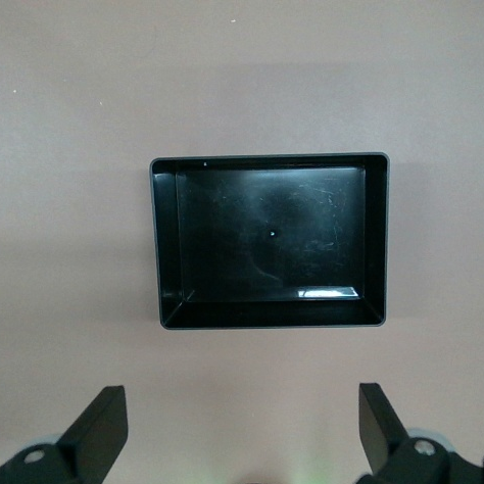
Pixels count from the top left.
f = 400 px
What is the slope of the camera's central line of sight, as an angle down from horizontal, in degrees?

80°.

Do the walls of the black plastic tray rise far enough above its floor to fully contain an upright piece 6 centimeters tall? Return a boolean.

True

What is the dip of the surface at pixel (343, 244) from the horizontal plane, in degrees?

0°.

